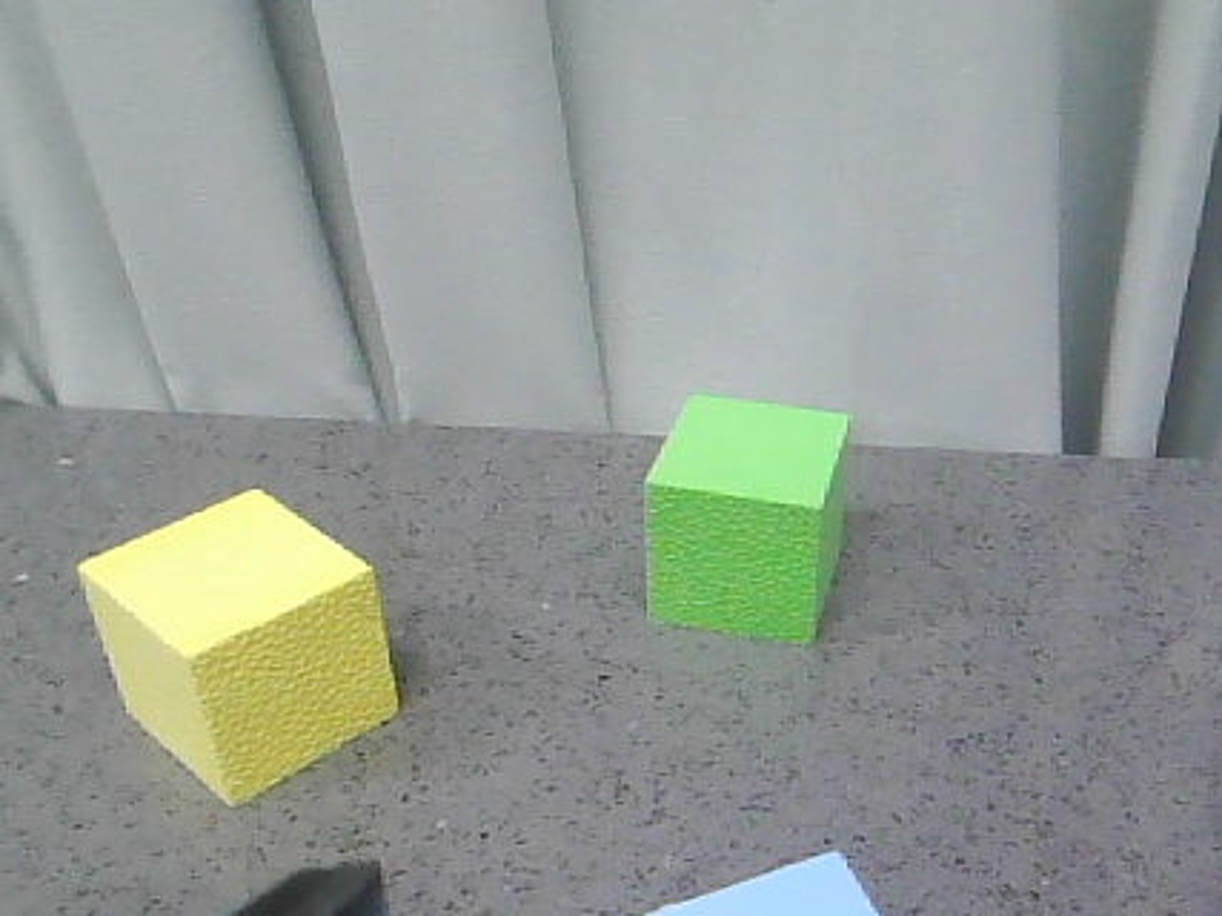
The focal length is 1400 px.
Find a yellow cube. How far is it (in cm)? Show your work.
Position in the image: (244, 631)
Endpoints: (196, 513), (303, 766)
Size in pixels = √((303 - 196)² + (766 - 513)²) = 275 px
Actual size ≈ 8.4 cm
Depth = focal length × actual size / size in pixels = 1400 × 8.4 / 275 = 42.8 cm
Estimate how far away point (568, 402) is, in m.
0.595
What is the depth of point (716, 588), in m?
0.488
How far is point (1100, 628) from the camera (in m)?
0.514
